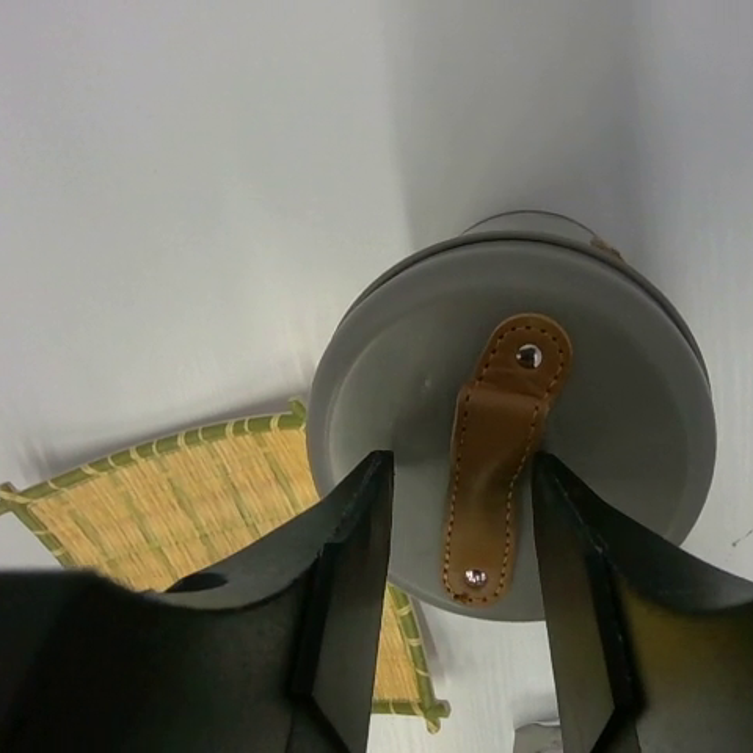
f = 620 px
How far laterally do the gripper fingers have to travel to be aligned with the shallow round grey lid in inches? Answer: 1.5 right
